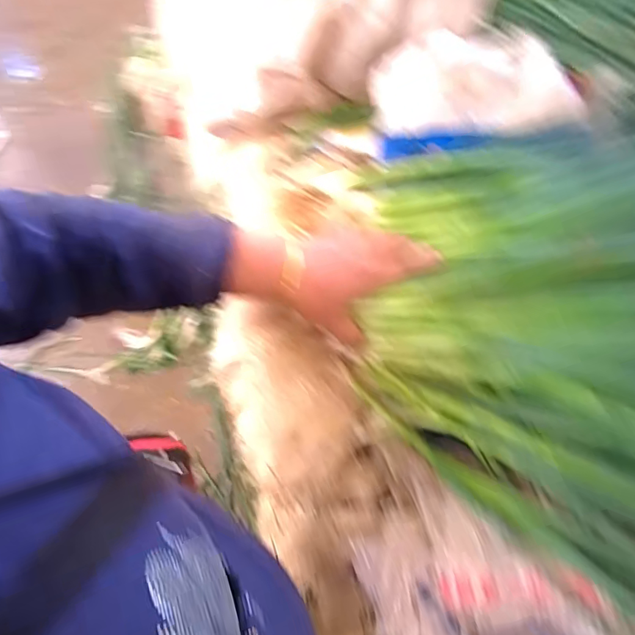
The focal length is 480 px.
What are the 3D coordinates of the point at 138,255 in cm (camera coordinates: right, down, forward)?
(-14.2, -4.9, 38.4)

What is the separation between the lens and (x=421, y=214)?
0.529 m

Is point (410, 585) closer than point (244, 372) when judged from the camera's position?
Yes

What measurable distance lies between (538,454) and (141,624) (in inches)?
15.73

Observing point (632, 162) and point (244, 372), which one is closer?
point (632, 162)

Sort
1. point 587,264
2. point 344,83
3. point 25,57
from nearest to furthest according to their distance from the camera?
point 587,264, point 344,83, point 25,57

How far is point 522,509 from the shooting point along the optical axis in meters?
0.478

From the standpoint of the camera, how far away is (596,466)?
0.456 meters

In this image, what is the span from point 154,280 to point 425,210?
29.7cm

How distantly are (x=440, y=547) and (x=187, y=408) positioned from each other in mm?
1084

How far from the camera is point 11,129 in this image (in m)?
1.936

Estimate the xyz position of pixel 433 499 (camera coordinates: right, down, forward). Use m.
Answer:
(0.120, 0.188, 0.499)

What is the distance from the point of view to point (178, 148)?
1.902 metres

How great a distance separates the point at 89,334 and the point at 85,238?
1.243 m

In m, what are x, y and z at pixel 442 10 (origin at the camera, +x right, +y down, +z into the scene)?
(0.152, -0.374, 0.587)

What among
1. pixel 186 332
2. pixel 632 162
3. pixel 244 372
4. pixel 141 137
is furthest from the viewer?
pixel 141 137

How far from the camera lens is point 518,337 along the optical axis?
0.458m

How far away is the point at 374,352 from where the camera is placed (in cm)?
51.2

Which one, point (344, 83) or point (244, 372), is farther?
point (244, 372)

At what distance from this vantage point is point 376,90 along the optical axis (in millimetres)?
582

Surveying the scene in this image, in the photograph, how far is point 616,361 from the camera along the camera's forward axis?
0.434 meters

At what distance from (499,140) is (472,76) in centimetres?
7.8

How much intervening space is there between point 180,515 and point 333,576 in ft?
1.343
